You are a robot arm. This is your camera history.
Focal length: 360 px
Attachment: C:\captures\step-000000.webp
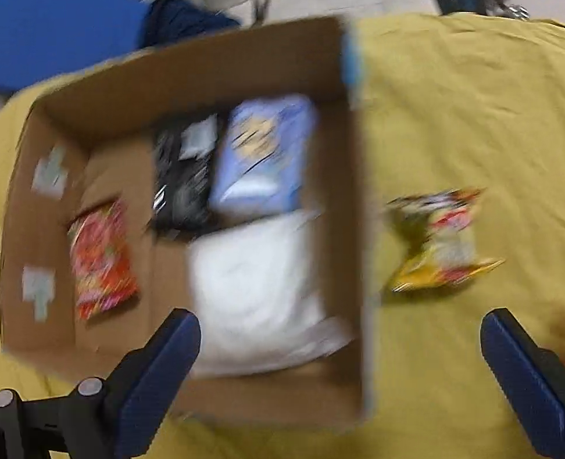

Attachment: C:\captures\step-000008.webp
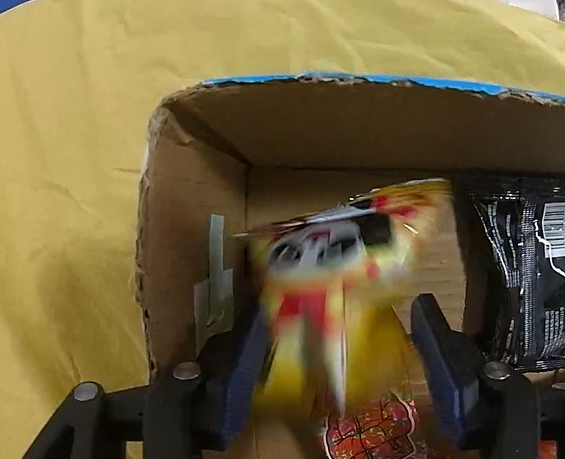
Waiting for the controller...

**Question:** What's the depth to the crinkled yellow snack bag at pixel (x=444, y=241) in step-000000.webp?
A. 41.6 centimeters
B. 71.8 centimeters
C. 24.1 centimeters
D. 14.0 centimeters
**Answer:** C.

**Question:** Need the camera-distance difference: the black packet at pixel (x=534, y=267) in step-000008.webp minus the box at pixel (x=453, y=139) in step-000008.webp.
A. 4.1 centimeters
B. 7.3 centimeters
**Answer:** A.

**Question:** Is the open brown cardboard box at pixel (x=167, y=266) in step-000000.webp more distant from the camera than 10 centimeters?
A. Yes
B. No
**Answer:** A.

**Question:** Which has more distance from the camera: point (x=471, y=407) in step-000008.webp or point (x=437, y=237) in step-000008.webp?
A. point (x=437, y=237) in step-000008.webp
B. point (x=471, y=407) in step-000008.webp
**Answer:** A.

